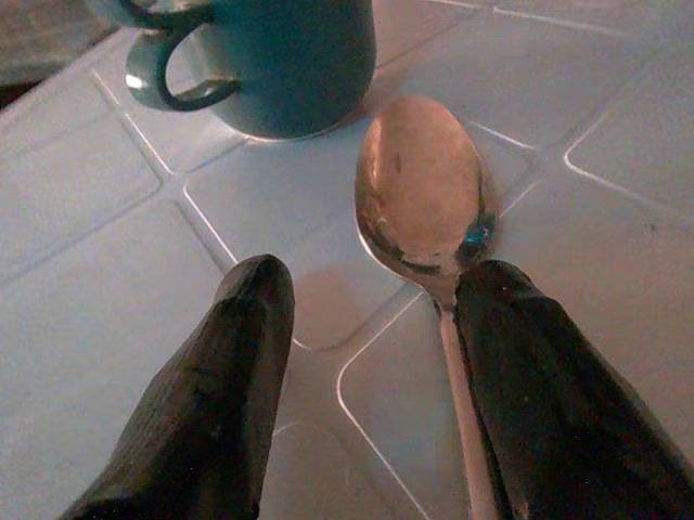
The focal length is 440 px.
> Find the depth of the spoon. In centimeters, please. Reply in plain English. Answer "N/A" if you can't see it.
Measured from the camera, the spoon is 13.0 cm away.
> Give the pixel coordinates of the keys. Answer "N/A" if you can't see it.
N/A
